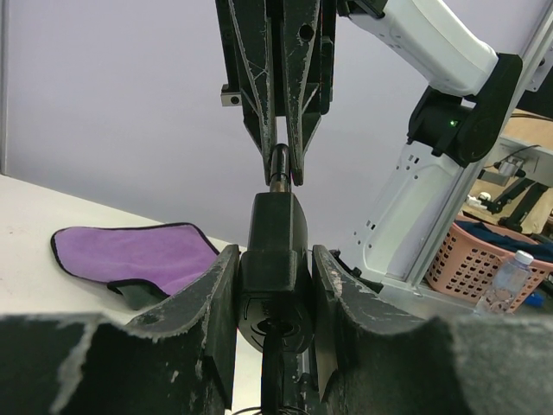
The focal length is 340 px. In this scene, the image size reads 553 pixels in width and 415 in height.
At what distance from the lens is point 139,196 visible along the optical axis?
797 mm

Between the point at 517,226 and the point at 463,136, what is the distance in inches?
39.55

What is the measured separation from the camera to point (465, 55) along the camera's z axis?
14.27 inches

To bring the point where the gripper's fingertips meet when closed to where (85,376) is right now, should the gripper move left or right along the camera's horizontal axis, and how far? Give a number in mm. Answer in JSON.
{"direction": "left", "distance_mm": 16}

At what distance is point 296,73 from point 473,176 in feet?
2.320

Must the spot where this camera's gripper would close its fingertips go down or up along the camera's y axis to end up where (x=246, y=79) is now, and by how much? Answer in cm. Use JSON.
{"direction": "up", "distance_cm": 10.0}

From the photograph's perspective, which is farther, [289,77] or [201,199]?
[201,199]

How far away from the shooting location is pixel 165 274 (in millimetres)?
552

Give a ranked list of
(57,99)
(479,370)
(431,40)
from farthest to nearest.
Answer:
(57,99), (431,40), (479,370)

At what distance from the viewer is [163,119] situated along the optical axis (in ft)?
2.405

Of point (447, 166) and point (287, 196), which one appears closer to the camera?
point (287, 196)

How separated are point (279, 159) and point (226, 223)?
2.163 ft

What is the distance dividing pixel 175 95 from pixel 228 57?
545 millimetres

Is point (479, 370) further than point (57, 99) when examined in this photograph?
No

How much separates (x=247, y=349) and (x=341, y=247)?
0.443m

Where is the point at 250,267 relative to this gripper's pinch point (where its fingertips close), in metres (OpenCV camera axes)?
(-0.009, 0.002, -0.030)

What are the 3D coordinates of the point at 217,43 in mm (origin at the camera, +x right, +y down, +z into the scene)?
(-131, -330, 678)

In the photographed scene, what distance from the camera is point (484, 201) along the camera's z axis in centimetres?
120.2

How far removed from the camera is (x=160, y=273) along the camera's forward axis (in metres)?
0.550

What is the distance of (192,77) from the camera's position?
2.299 ft

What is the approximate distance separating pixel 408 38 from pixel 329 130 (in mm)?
406

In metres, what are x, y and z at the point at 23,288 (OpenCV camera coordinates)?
(-0.351, 0.111, 0.453)

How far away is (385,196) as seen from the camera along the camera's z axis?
1.495 ft

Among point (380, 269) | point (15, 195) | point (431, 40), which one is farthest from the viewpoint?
point (15, 195)

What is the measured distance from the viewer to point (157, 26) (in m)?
0.667

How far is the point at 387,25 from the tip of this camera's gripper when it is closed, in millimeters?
275

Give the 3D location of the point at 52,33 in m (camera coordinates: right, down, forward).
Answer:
(-0.466, -0.352, 0.676)
